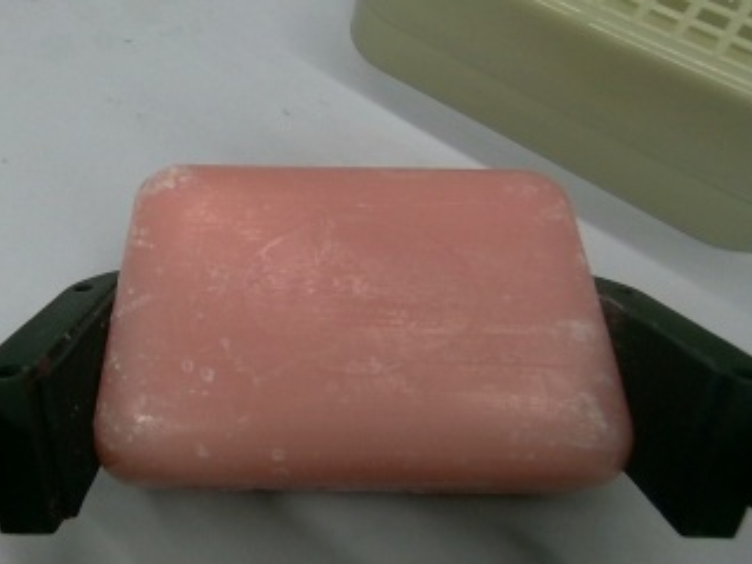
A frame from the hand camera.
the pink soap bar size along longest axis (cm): 7.0
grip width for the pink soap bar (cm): 4.8
